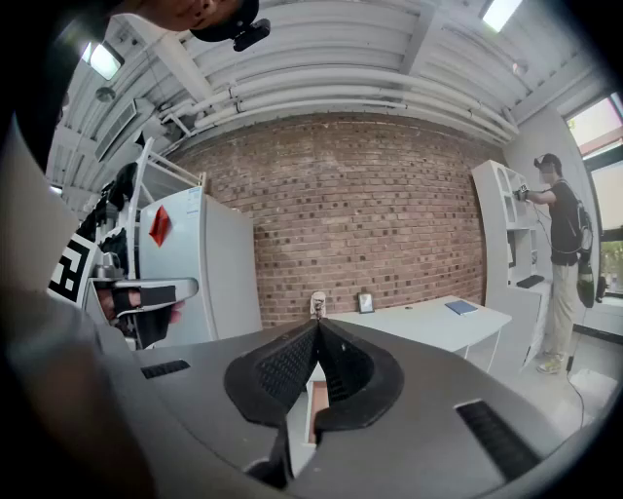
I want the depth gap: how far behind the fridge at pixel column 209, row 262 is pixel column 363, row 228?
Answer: Something like 50.5 centimeters.
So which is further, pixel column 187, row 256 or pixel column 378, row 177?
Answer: Pixel column 378, row 177, I'd say.
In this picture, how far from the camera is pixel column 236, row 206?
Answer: Looks like 109.8 centimeters.
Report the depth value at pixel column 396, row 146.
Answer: Approximately 106.0 centimeters.
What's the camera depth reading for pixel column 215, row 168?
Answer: Roughly 112.1 centimeters from the viewpoint.
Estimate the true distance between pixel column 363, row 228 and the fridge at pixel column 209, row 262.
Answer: Somewhere around 96.7 centimeters.
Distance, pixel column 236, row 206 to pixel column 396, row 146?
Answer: Approximately 148.1 centimeters.
